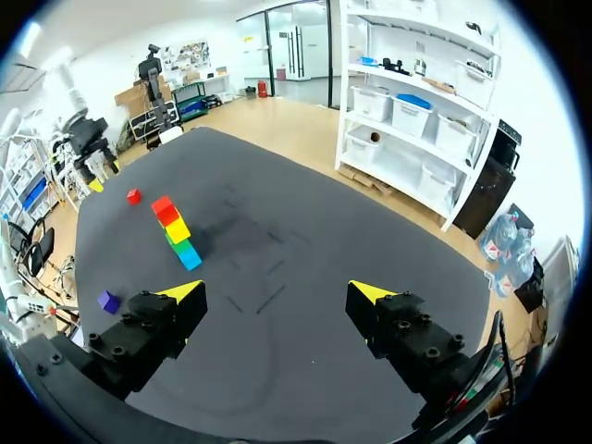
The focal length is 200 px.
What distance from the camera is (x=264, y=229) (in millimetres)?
361

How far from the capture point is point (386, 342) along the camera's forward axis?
59 millimetres

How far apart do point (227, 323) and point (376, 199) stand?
145.2 centimetres

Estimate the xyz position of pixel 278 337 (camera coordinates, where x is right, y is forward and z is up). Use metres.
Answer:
(-0.007, 0.228, -0.164)

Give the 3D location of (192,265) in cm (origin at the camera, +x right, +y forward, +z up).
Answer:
(-15.6, 30.2, -8.6)

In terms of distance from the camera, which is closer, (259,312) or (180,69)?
(259,312)

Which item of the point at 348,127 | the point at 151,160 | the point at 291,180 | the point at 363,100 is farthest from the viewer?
the point at 348,127

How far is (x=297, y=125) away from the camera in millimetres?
2477

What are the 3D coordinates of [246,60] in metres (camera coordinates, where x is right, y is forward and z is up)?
(-0.858, 3.392, 3.566)

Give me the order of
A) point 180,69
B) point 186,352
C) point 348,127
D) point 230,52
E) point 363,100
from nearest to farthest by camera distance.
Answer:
1. point 186,352
2. point 363,100
3. point 348,127
4. point 180,69
5. point 230,52

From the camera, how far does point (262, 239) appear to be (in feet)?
1.139

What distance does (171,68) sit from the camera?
2.612 m

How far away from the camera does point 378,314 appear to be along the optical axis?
7.0 cm

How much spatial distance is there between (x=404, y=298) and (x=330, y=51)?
135.75 inches

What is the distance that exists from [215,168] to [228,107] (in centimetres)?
362.8

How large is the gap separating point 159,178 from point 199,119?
320.6 centimetres

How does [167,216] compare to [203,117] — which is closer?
[167,216]

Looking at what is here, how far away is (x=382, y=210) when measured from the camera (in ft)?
1.237

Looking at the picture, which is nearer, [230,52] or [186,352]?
[186,352]

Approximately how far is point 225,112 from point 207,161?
10.634 ft

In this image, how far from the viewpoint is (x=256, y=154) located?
0.564m

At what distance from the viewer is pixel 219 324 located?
0.795 feet

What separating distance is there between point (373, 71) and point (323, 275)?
1.364 metres
